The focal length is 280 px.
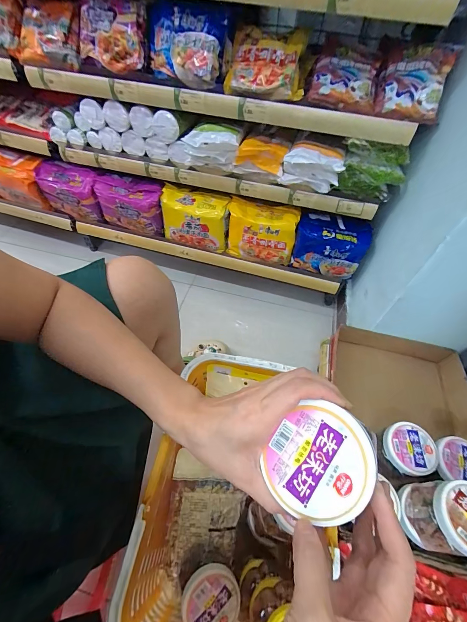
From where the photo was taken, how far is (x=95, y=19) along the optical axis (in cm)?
55.3

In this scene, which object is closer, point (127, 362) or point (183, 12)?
point (127, 362)

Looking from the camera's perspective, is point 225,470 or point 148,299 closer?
point 225,470

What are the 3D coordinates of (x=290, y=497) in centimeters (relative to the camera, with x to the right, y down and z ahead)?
(4.4, 14.4, 21.5)

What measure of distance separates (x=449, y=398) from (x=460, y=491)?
303 millimetres

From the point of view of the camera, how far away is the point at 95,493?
1.222 ft

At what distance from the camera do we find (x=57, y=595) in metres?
0.307

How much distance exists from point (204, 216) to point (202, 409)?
2.124ft

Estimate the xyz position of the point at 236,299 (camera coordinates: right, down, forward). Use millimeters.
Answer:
(12, -41, 983)

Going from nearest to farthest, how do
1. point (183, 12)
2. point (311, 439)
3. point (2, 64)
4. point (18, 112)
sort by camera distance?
point (311, 439), point (183, 12), point (2, 64), point (18, 112)

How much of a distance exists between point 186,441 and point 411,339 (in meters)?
0.629

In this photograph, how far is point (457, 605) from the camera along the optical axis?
43.3 centimetres

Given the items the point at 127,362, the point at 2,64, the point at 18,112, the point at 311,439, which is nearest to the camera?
the point at 311,439

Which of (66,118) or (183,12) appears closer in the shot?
(183,12)

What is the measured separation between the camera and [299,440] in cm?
22.6

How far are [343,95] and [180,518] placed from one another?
874 mm

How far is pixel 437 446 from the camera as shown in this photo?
505 mm

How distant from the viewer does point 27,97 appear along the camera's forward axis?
2.520ft

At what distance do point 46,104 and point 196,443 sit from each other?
39.06 inches

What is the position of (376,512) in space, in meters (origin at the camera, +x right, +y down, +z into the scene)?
(0.101, 0.142, 0.195)

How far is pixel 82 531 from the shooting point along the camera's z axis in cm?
34.7

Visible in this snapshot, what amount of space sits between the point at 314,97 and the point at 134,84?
37.9 centimetres

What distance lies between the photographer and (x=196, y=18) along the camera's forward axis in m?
0.522
